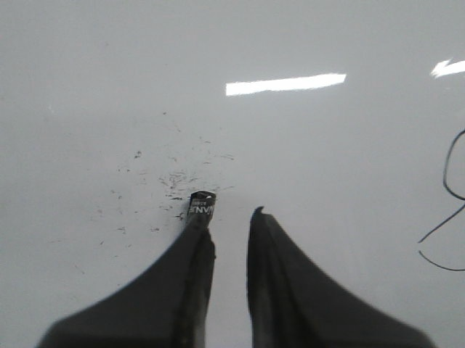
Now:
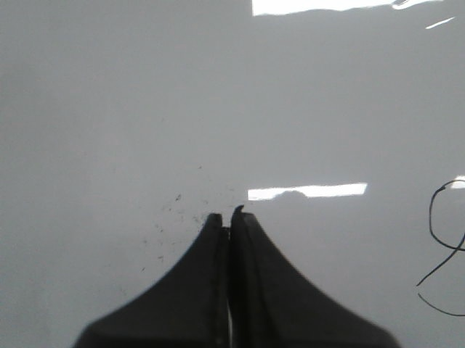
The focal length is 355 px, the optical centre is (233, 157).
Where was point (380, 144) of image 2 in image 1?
[397, 77]
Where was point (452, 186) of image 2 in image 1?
out of view
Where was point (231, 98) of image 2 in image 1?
[201, 13]
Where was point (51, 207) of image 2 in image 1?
out of view
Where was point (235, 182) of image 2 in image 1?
[211, 132]
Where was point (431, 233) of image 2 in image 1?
[444, 184]
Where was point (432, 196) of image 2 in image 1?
[453, 141]
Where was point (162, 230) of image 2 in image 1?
[121, 196]
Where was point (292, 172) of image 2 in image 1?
[284, 118]
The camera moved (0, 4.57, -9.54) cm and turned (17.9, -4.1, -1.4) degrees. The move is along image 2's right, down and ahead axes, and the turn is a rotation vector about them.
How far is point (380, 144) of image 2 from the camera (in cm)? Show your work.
Same point in image 1: (397, 77)
Lens distortion: small
Corrected for the turn = (397, 77) rotated by (-17.9, 4.1, 1.4) degrees = (426, 193)
Shift in y = 193 − 144 = 49 px
Pixels from centre = 193 − 157 = 36 px
Depth = (focal length × move down − pixels from centre × move ahead) ÷ shift = (355 × 4.57 − 36 × (-9.54)) ÷ 49 = (1622.35 − (-343.44)) ÷ 49 = 1965.79 ÷ 49 = 40.1 cm
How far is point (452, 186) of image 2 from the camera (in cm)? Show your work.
Same point in image 1: out of view, so can't triangulate
Estimated depth ≈ 39.1 cm
